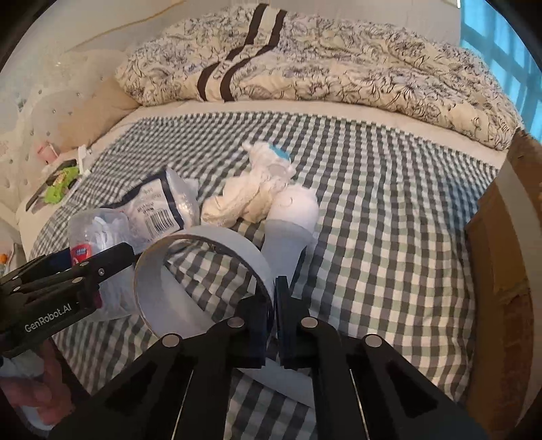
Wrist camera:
Input: need distance the surface at (x=348, y=58) to the surface at (x=432, y=163)
Use cm. Answer in JSON.
Output: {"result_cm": 45.7}
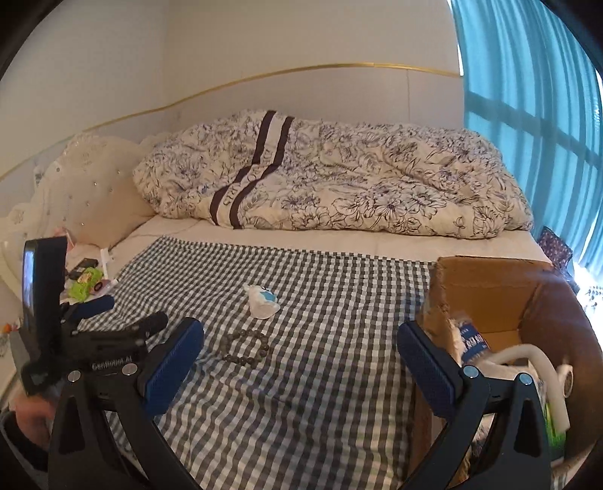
Input: need distance the surface at (x=250, y=117) to the surface at (x=277, y=196)
Use cm. Answer in JSON.
Output: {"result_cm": 51.5}
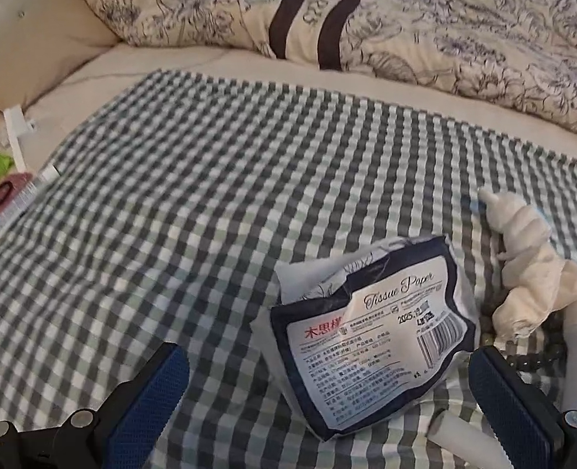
Input: need distance the surface at (x=194, y=106) to the surface at (x=531, y=9)
Use cm. Answer in JSON.
Output: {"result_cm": 77.0}
